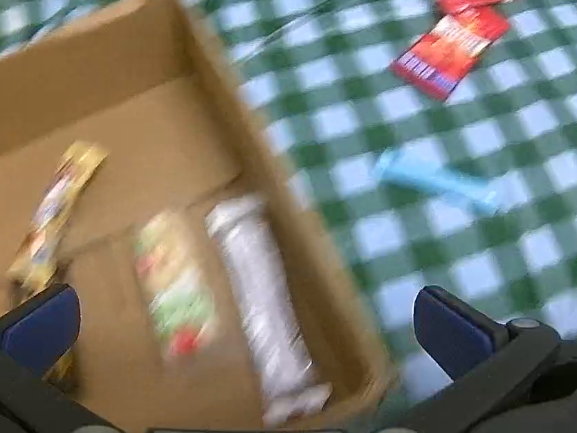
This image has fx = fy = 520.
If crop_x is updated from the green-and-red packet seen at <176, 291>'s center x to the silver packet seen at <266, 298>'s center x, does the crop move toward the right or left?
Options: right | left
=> right
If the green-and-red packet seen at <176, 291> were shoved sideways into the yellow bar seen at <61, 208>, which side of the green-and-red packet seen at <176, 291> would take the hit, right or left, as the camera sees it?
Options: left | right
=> left
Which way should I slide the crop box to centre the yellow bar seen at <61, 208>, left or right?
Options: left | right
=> left
